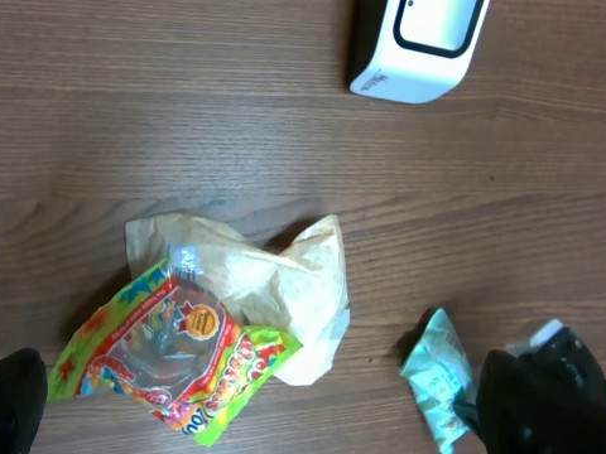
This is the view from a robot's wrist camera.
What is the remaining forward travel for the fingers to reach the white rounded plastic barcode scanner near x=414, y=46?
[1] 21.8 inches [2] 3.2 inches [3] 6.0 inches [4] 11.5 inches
[4] 11.5 inches
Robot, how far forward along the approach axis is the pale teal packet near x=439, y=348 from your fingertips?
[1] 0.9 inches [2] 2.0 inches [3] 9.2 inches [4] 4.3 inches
[3] 9.2 inches
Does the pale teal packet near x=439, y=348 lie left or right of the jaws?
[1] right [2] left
[1] right
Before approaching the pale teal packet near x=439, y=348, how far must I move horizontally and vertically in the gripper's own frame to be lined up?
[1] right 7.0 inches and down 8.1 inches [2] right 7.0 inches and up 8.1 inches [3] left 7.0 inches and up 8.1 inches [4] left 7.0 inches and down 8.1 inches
[1] right 7.0 inches and down 8.1 inches
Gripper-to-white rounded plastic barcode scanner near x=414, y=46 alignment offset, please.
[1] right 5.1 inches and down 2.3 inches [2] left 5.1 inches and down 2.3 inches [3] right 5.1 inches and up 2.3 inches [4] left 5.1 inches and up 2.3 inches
[3] right 5.1 inches and up 2.3 inches
